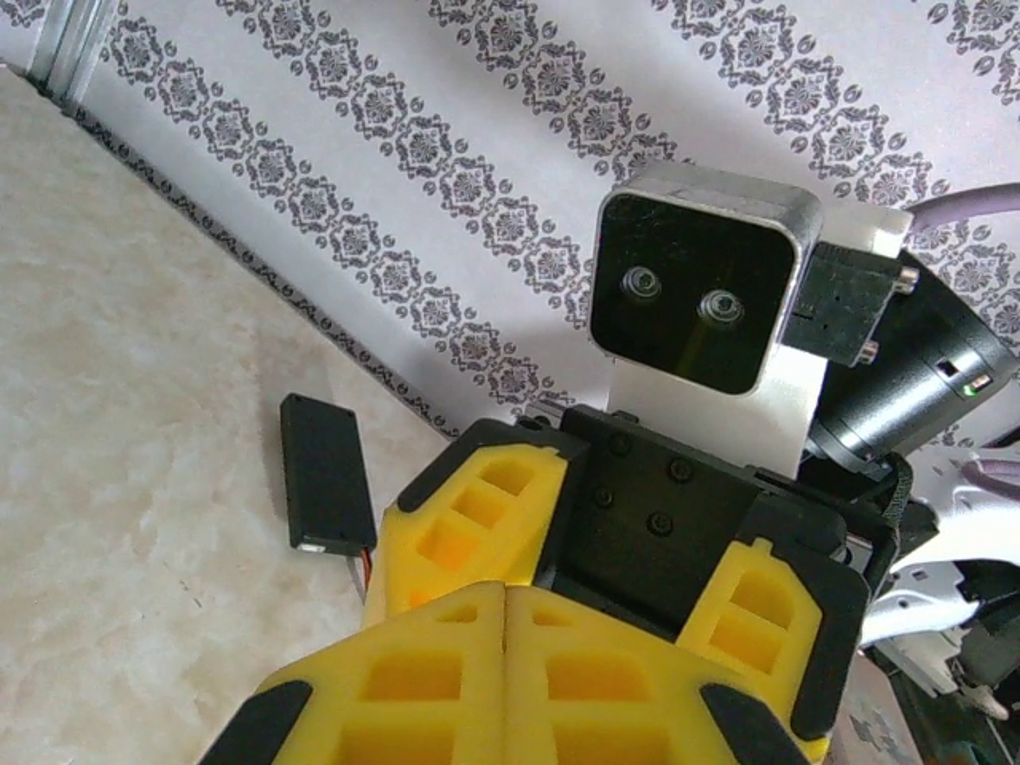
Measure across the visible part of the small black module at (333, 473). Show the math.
True size ≈ 6.6 cm
Opposite edges: (286, 478), (364, 471)
Size in pixels = √((364 − 286)² + (478 − 471)²) = 78 px
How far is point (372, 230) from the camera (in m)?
0.689
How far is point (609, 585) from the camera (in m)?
0.167
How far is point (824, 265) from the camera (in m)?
0.127
